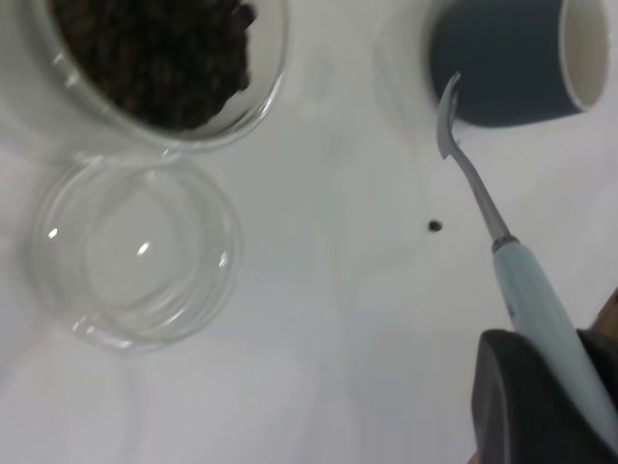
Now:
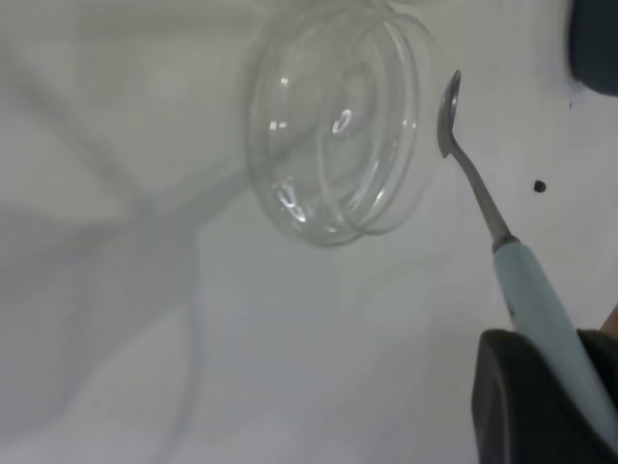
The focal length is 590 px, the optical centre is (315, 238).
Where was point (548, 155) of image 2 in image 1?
[441, 193]
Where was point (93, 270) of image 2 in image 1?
out of view
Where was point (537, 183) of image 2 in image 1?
[431, 223]
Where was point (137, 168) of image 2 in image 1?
out of view
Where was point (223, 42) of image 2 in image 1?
out of view
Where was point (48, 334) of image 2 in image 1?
out of view
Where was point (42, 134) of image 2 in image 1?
out of view
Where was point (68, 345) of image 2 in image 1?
out of view
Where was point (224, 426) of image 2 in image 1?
out of view
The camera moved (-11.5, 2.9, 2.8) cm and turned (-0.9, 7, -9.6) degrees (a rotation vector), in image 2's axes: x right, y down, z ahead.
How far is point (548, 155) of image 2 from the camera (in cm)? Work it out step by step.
Match in image 1: (441, 193)
Lens distortion: small
Corrected for the turn = (441, 193) rotated by (0.9, -7, 9.6) degrees = (374, 200)
Parallax in x = 374 − 548 = -174 px
Pixels from centre = 374 − 315 = 59 px
Depth = (focal length × move right − pixels from centre × move ahead) / parallax = (590 × (-11.5) − 59 × 2.8) / (-174) = (-6785 − 165.2) / (-174) = -6950.2 / (-174) = 39.9 cm
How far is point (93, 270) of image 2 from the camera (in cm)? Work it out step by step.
Match in image 1: out of view, so can't triangulate
Depth by eye ≈ 15.8 cm
